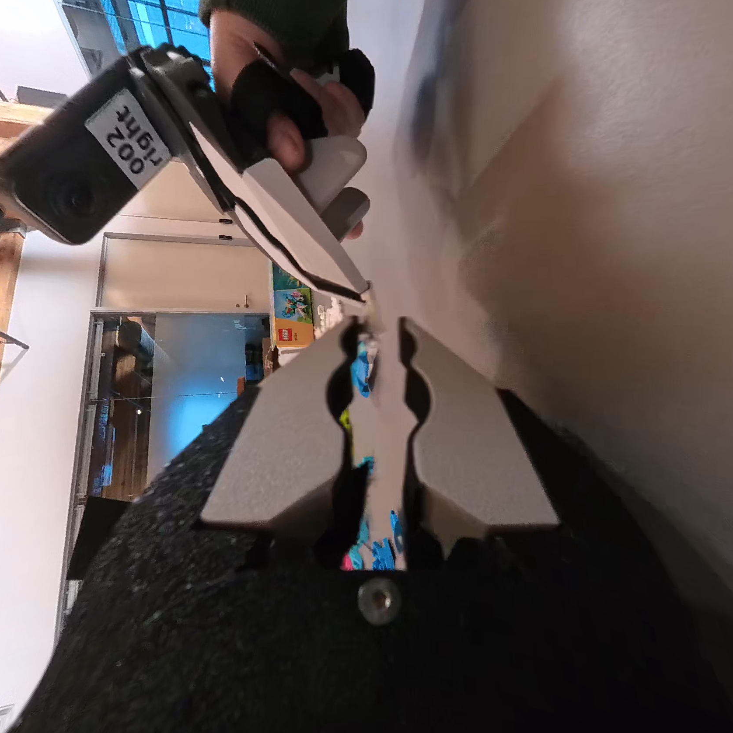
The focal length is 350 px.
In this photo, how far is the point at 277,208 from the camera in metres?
0.139

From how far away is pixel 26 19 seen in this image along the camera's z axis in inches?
126.15

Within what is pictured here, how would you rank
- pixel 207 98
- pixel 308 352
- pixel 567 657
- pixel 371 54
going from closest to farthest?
pixel 567 657, pixel 308 352, pixel 207 98, pixel 371 54

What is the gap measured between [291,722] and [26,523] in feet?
14.618

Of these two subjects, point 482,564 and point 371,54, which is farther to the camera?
point 371,54

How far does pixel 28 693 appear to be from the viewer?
290.2 cm

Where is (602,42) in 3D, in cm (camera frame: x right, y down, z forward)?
(5.9, -8.1, 8.3)

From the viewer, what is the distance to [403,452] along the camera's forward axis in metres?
0.221

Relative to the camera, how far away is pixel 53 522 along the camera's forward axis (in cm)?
321.4

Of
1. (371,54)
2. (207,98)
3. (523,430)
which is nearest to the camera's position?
(523,430)

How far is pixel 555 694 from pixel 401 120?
24.3cm

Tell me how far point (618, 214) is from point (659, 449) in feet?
0.182

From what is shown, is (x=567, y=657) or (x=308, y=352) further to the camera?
(x=308, y=352)

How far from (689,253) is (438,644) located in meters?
0.084

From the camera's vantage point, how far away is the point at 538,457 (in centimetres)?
7.6

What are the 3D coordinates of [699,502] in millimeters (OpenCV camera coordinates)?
(67, 27, 70)

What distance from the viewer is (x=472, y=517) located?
65mm

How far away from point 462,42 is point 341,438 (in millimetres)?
168

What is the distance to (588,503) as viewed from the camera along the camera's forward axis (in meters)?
0.067

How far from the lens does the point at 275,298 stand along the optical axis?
1.853 ft

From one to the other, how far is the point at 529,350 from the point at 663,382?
0.133 ft

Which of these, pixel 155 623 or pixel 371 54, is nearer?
pixel 155 623

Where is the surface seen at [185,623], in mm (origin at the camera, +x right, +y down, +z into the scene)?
(-24, 34, 49)
